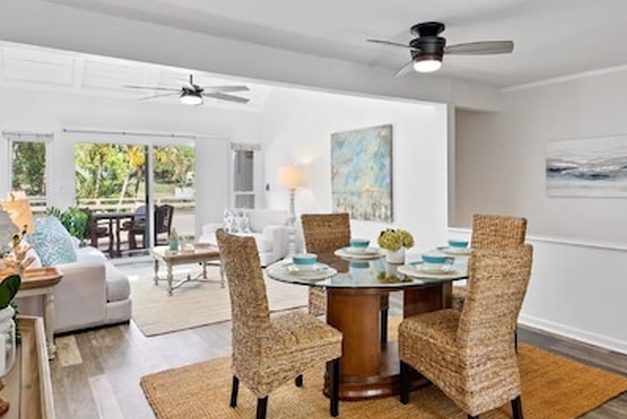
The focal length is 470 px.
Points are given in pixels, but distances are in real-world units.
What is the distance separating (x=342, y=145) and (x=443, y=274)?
4.00 metres

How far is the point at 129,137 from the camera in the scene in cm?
723

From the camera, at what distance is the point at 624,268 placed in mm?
3633

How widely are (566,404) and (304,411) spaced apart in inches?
61.0

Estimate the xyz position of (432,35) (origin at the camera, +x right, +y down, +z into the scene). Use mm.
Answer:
(833, -1225, 3219)

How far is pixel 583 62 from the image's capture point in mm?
4299

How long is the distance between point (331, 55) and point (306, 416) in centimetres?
288

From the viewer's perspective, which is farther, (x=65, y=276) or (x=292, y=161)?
(x=292, y=161)

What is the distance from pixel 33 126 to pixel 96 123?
827 millimetres

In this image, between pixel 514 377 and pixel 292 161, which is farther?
pixel 292 161

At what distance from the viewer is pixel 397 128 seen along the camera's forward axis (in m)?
5.70

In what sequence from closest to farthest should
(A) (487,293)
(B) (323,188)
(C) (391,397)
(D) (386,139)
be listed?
1. (A) (487,293)
2. (C) (391,397)
3. (D) (386,139)
4. (B) (323,188)

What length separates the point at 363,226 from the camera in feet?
20.6

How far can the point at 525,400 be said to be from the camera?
287 centimetres

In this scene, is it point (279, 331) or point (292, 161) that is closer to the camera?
point (279, 331)

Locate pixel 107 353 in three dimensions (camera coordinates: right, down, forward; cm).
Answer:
(-158, 110, 362)

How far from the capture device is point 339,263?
3368mm

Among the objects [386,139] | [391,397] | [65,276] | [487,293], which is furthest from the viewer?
[386,139]

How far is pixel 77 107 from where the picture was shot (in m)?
6.76

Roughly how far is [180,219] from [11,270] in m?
4.57

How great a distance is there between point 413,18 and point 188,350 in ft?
9.75

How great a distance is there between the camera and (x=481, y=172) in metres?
5.87

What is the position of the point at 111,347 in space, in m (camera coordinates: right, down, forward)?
(-1.62, 1.09, 3.75)
